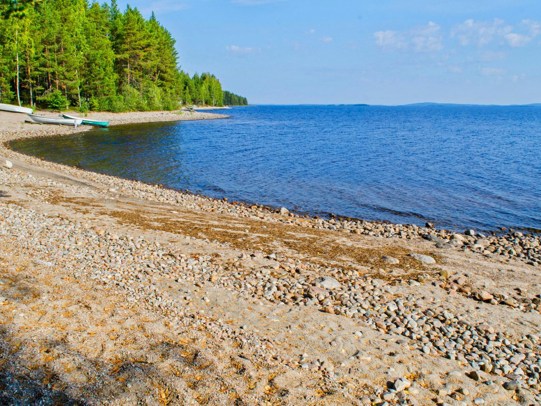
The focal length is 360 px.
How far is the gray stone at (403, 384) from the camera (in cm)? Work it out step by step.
Endpoints: (393, 388), (409, 380)
True size ≈ 27.4 cm
Apparent size = √((409 - 393)² + (388 - 380)²) = 18 px
Distance from the camera = focal length × true size / apparent size = 360 × 27.4 / 18 = 548.0 cm
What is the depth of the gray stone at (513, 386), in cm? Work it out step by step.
Endpoints: (503, 385), (521, 385)
True size ≈ 29.9 cm
Apparent size = 521 - 503 = 18 px
Distance from the camera = focal length × true size / apparent size = 360 × 29.9 / 18 = 598.0 cm
